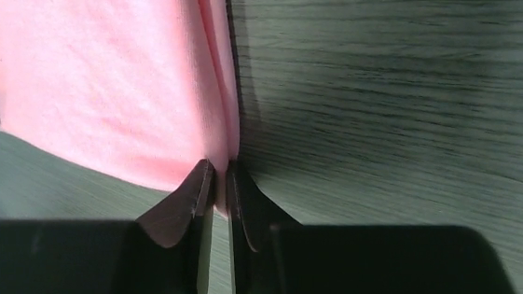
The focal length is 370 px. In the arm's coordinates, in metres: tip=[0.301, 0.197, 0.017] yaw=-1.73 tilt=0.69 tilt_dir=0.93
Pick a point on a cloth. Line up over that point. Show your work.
Cloth: pixel (85, 6)
Spot straight below the gripper: (226, 162)
Error right in the image ~ -0.056 m
Error up in the image ~ 0.059 m
Image right, in the arm's axes = (cos(yaw), sin(yaw)) = (cos(-1.73), sin(-1.73)) = (-0.159, -0.987)
Image up, in the arm's axes = (-sin(yaw), cos(yaw)) = (0.987, -0.159)
Move = error right * image right + error up * image up = -0.056 * (-0.159, -0.987) + 0.059 * (0.987, -0.159) = (0.067, 0.046) m
Goal = tip + move = (0.301, 0.197) + (0.067, 0.046) = (0.368, 0.243) m
Length of the move = sqrt(0.067**2 + 0.046**2) = 0.081 m
Lined up before moving (within 0.02 m)? 0.081 >= 0.02, so no
